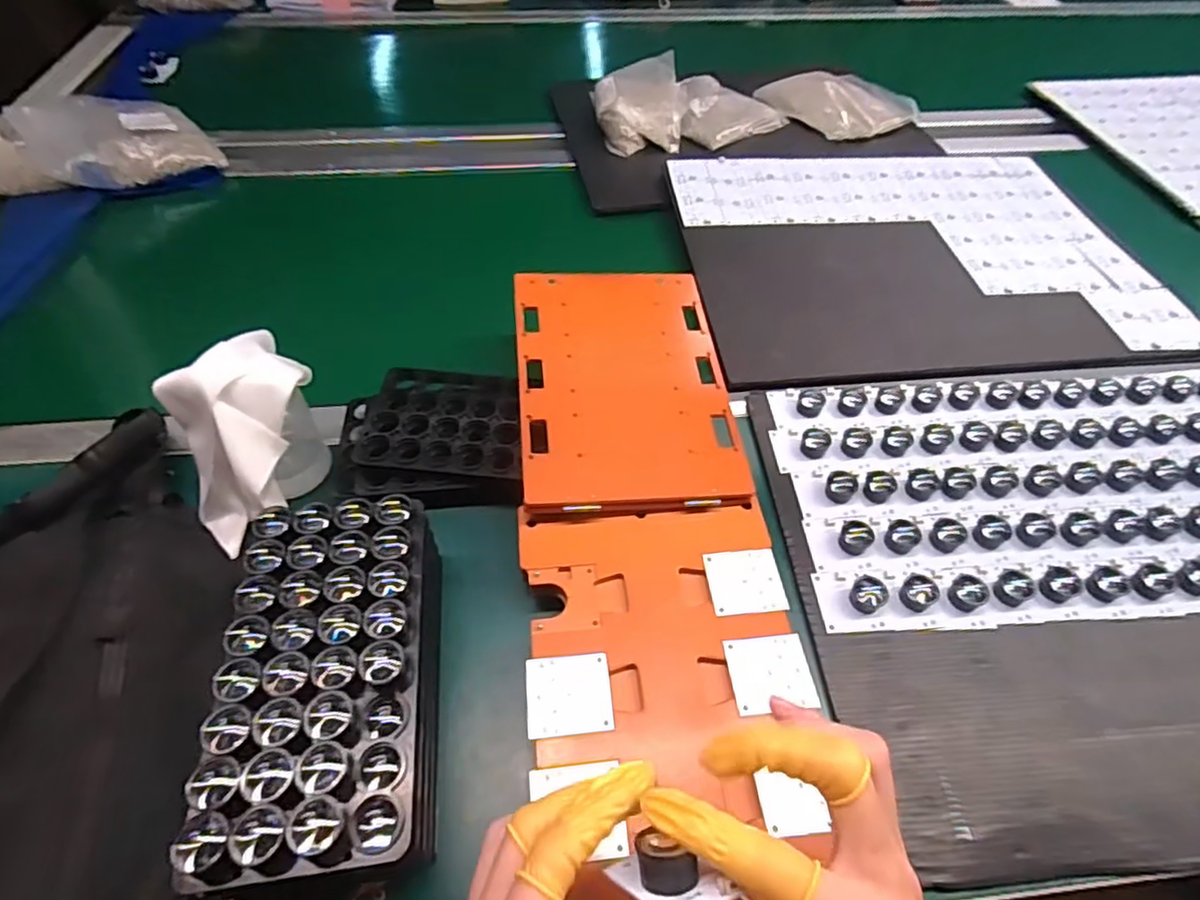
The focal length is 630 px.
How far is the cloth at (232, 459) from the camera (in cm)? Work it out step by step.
Edge pixels: (169, 373), (238, 556)
True size ≈ 13.4 cm
Size in pixels = √((238 - 169)² + (556 - 373)²) = 196 px
Depth = focal length × true size / size in pixels = 630 × 13.4 / 196 = 43.1 cm
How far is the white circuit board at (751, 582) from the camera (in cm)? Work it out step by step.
Edge pixels: (708, 586), (780, 578)
True size ≈ 4.8 cm
Size in pixels = √((780 - 708)² + (586 - 578)²) = 72 px
Depth = focal length × true size / size in pixels = 630 × 4.8 / 72 = 42.0 cm
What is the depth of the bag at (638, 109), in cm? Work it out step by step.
Edge pixels: (667, 50), (667, 153)
True size ≈ 13.7 cm
Size in pixels = 153 - 50 = 103 px
Depth = focal length × true size / size in pixels = 630 × 13.7 / 103 = 83.8 cm
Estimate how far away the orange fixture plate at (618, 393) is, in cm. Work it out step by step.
Edge pixels: (520, 465), (749, 465)
True size ≈ 18.3 cm
Size in pixels = 749 - 520 = 229 px
Depth = focal length × true size / size in pixels = 630 × 18.3 / 229 = 50.3 cm
